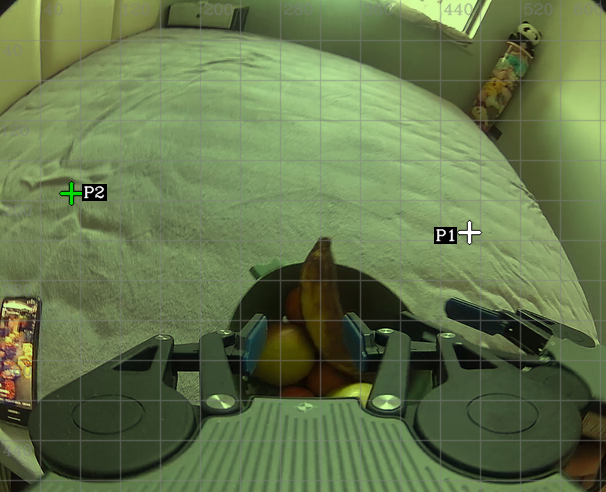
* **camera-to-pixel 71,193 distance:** 315 mm
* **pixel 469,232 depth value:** 520 mm
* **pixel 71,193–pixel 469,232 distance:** 731 mm
